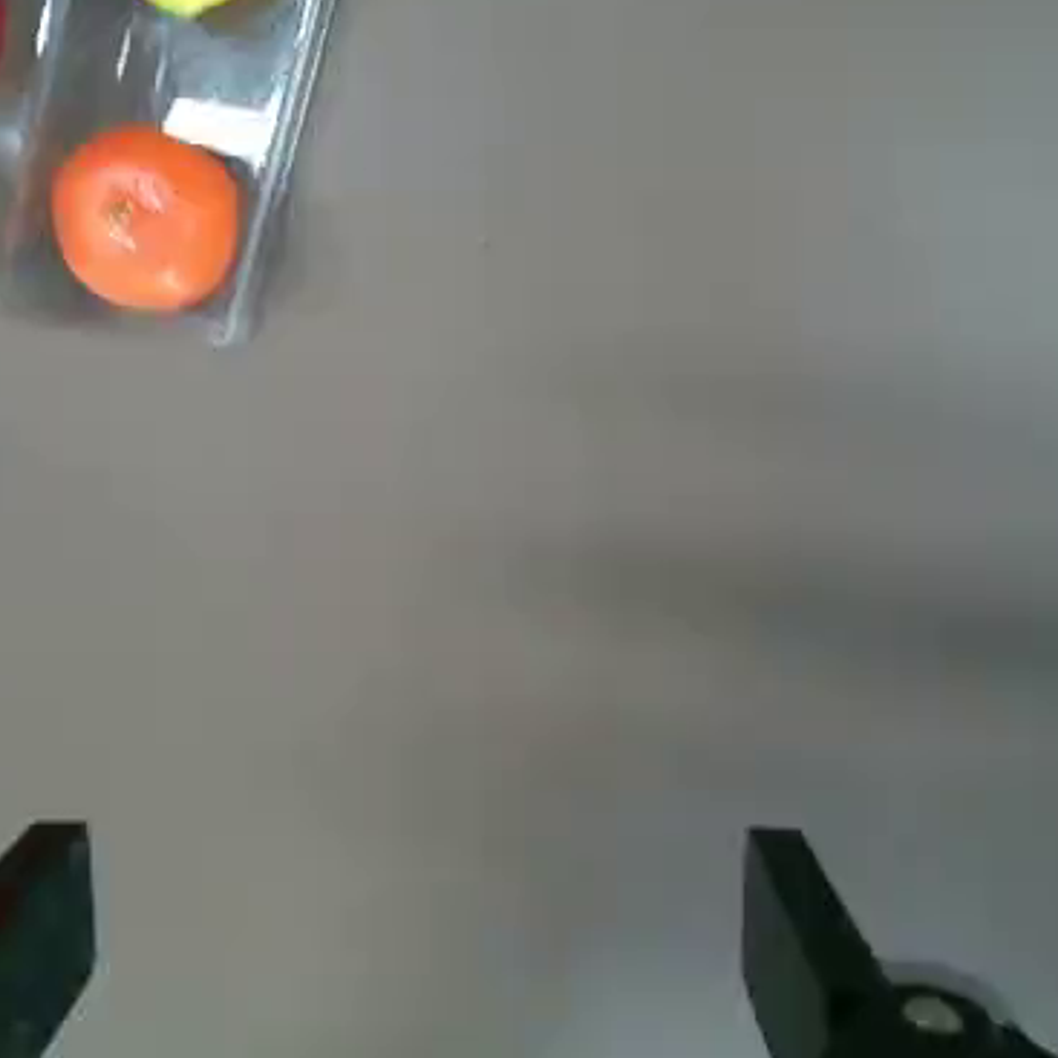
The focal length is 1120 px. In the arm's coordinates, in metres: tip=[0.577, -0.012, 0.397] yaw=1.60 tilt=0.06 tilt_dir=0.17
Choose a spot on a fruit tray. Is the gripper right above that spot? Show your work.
Fruit tray: at (234, 122)
Going straight down, the gripper lands at: (472, 433)
Offset right in the image: about -0.108 m
Offset up in the image: about 0.146 m
Image right, in the arm's axes = (cos(yaw), sin(yaw)) = (cos(1.60), sin(1.60)) = (-0.029, 1.000)
Image up, in the arm's axes = (-sin(yaw), cos(yaw)) = (-1.000, -0.029)
Move = offset right * image right + offset up * image up = -0.108 * (-0.029, 1.000) + 0.146 * (-1.000, -0.029) = (-0.143, -0.112) m
Target = tip + move = (0.577, -0.012) + (-0.143, -0.112) = (0.434, -0.124) m
Distance to move = sqrt((-0.143)^2 + (-0.112)^2) = 0.182 m
Lined up (within 0.02 m)? 0.182 >= 0.02, so no
